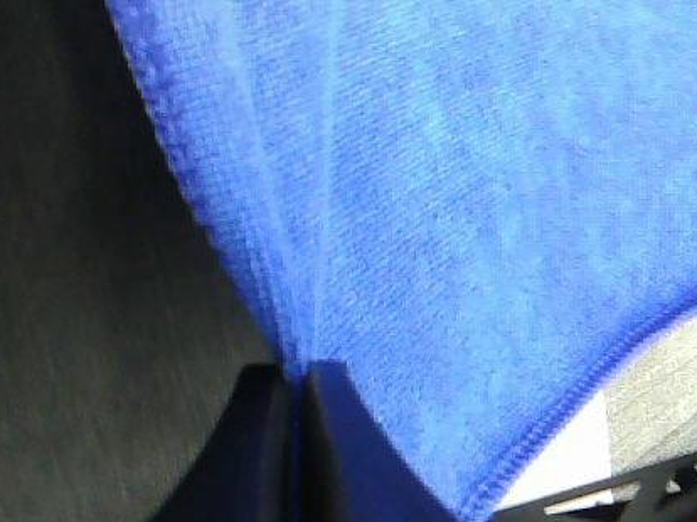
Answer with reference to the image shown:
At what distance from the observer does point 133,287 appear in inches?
7.41

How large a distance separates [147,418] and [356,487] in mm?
125

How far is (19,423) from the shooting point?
0.18 metres

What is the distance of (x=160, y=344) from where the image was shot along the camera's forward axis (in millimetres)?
196

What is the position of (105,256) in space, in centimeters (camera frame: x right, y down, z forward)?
(-5.4, -0.1, 18.2)

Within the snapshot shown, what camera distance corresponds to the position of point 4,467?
181 mm

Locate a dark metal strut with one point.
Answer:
[667, 504]

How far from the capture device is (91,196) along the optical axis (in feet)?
0.58

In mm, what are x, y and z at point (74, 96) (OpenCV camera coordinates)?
(-57, -34, 169)

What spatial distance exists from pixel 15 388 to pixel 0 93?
6.4cm

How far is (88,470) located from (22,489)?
0.049 feet

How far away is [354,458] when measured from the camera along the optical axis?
0.298 feet

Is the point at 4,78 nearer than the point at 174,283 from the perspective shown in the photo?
Yes

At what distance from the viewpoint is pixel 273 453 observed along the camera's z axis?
0.09 meters

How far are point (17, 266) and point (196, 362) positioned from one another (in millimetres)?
51

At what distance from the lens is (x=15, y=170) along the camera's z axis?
166mm
